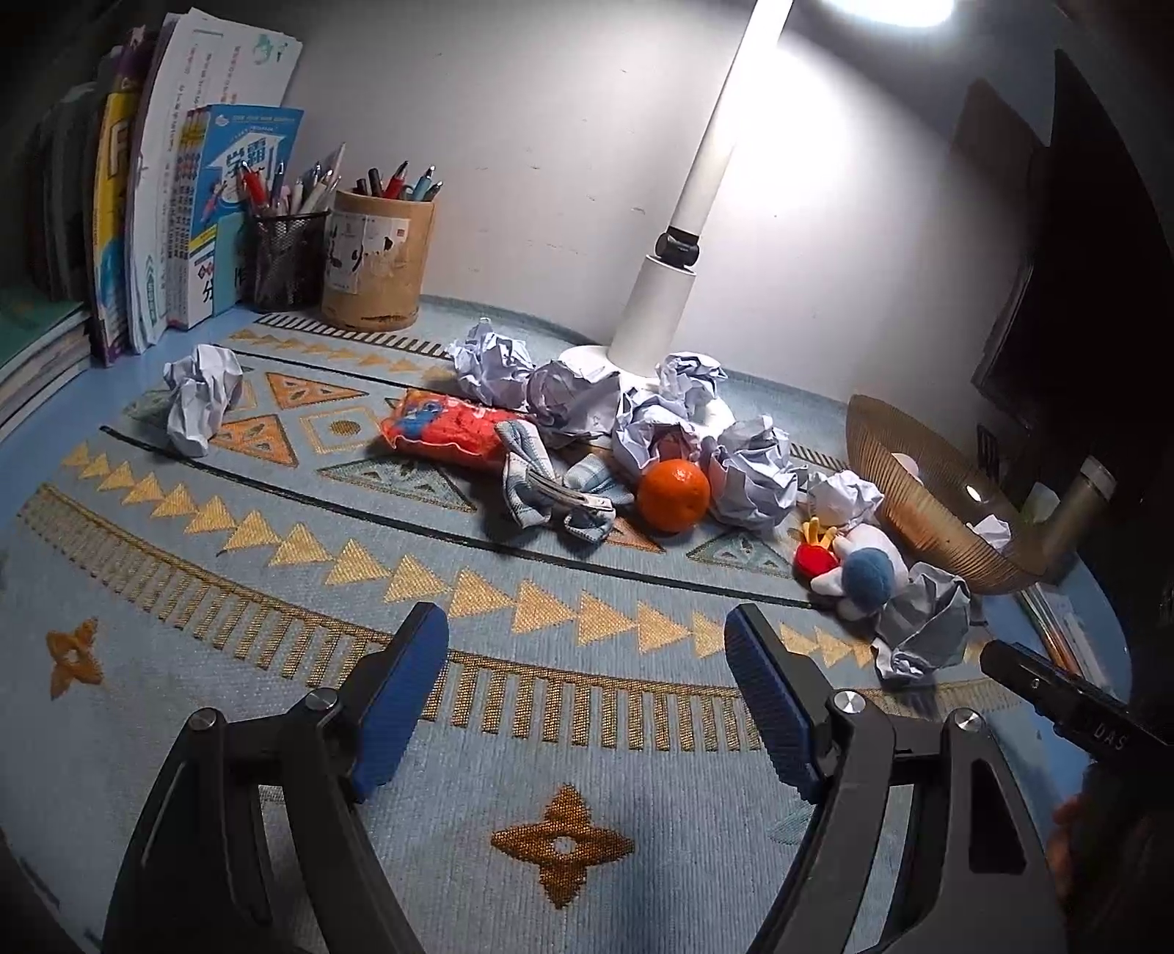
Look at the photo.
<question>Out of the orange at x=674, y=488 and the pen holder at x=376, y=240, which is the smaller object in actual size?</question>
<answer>The orange</answer>
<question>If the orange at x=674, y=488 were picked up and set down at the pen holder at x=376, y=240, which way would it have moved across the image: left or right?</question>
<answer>Left</answer>
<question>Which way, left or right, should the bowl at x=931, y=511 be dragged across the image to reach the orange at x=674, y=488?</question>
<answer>Left</answer>
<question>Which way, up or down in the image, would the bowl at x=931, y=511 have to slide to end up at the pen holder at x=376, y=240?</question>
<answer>Up</answer>
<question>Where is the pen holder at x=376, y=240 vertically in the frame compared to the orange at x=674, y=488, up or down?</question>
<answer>Up</answer>
